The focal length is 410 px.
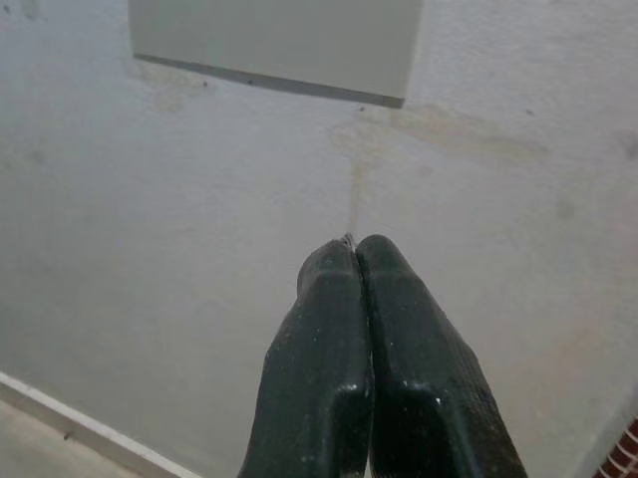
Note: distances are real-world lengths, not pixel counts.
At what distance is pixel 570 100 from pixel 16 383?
1.126m

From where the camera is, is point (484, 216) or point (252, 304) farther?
point (252, 304)

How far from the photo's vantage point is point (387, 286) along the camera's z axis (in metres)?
0.073

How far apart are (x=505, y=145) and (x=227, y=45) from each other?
0.894ft

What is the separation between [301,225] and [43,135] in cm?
38.2

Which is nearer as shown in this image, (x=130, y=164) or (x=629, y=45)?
(x=629, y=45)

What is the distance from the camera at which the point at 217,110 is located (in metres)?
0.420

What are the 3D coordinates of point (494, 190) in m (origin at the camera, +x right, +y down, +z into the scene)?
(0.154, -0.038, 0.352)

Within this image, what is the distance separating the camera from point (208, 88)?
0.413 meters

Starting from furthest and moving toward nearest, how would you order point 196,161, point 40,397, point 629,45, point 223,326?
1. point 40,397
2. point 223,326
3. point 196,161
4. point 629,45

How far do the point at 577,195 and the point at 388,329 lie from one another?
337 mm

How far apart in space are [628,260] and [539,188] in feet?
0.311

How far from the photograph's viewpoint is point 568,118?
12.23 inches

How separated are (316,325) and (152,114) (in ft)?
1.505

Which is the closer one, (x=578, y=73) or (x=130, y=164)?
(x=578, y=73)

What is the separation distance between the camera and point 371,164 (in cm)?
38.3

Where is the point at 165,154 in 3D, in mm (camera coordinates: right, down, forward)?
(-180, -93, 470)

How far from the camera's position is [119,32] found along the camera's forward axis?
0.425 m

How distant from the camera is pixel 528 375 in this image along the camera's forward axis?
1.355 ft

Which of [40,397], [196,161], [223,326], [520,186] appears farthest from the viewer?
[40,397]

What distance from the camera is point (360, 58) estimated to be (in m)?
0.347

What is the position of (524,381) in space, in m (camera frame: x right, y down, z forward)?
(0.215, 0.155, 0.418)

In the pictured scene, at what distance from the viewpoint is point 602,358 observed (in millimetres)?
377
